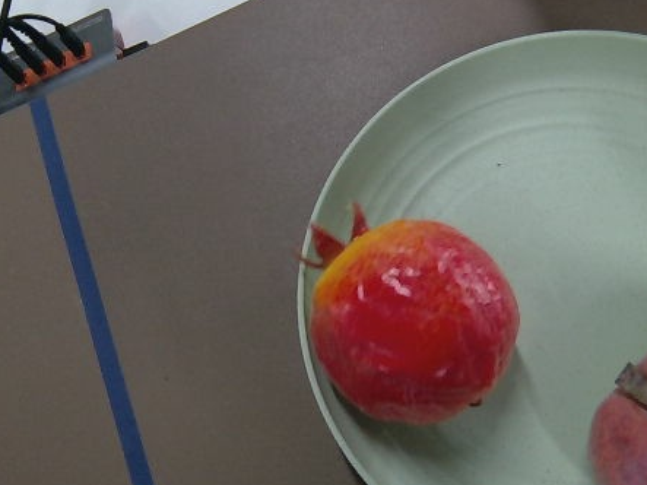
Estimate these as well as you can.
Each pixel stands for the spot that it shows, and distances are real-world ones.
Between the spot at pixel 583,183 and the spot at pixel 409,367, the distance is 13.3 cm.
Between the spot at pixel 107,460 and the spot at pixel 520,256, the distance is 21.5 cm.
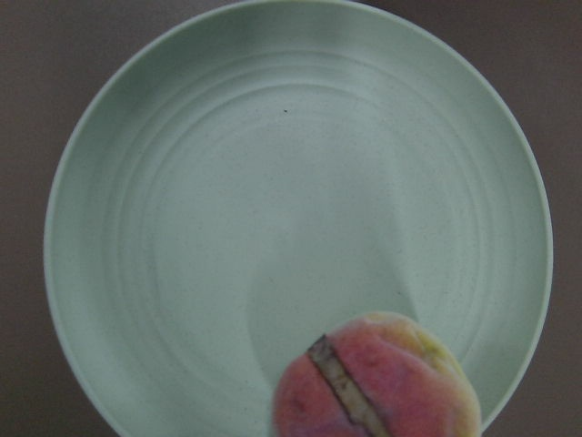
Between the spot at pixel 382,286 and the spot at pixel 55,156, the distance is 17.7 cm.
Between the spot at pixel 69,100 and the spot at pixel 245,157, the distance is 9.3 cm.
